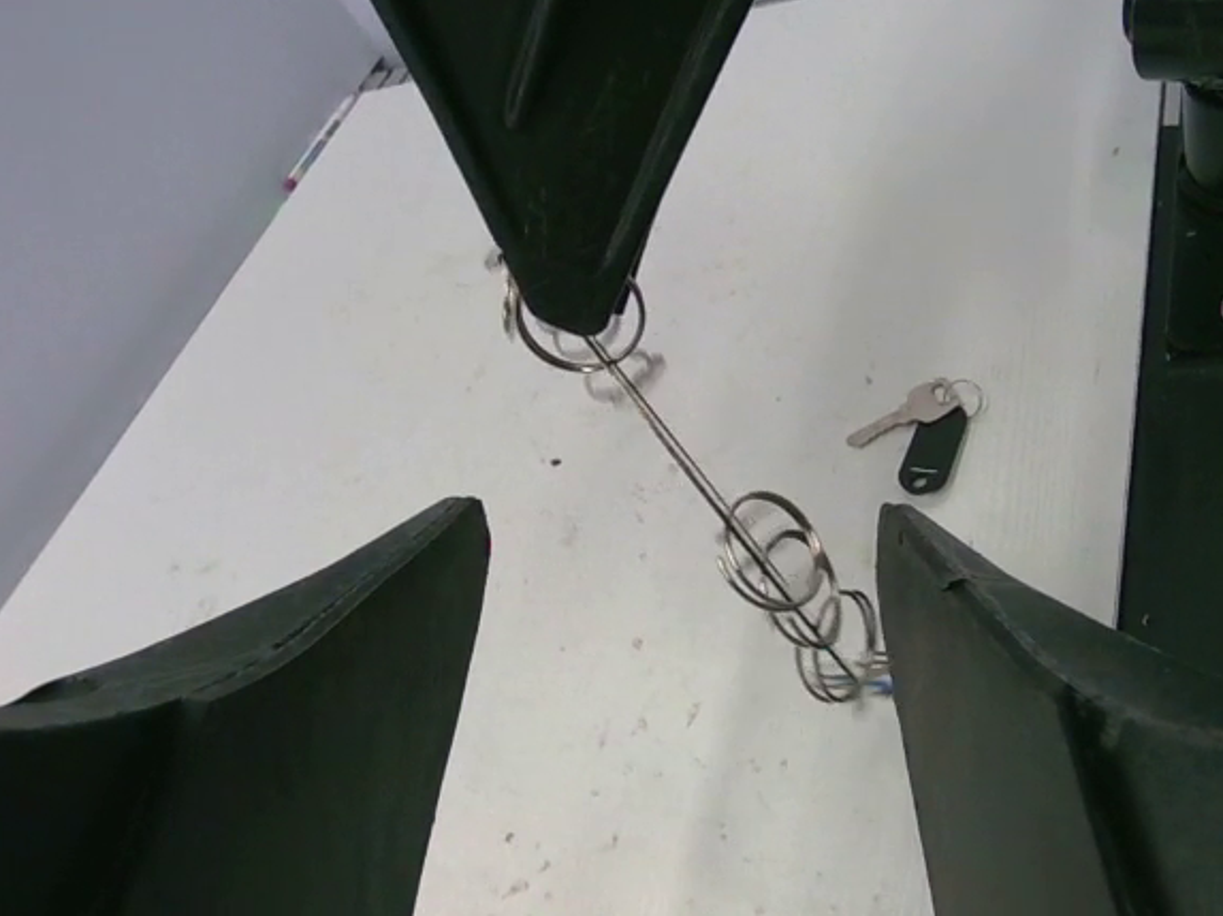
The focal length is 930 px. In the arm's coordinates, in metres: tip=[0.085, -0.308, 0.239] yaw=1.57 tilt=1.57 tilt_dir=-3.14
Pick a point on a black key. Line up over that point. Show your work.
Black key: pixel (929, 455)
Where the gripper would land: (951, 855)
Error right in the picture ~ 0.016 m (measured in the arm's xy plane; from this camera angle, the point appears left of the landing spot)
Error up in the picture ~ 0.158 m
Picture right, in the arm's axes = (cos(yaw), sin(yaw)) = (cos(1.57), sin(1.57)) = (0.001, 1.000)
Picture up, in the arm's axes = (-sin(yaw), cos(yaw)) = (-1.000, 0.001)
Move = error right * picture right + error up * picture up = 0.016 * (0.001, 1.000) + 0.158 * (-1.000, 0.001) = (-0.158, 0.016) m
New position = tip + move = (0.085, -0.308) + (-0.158, 0.016) = (-0.073, -0.292) m
Length of the move = sqrt((-0.158)**2 + 0.016**2) = 0.159 m
Lined up to begin with (within 0.02 m)? 0.159 >= 0.02, so no
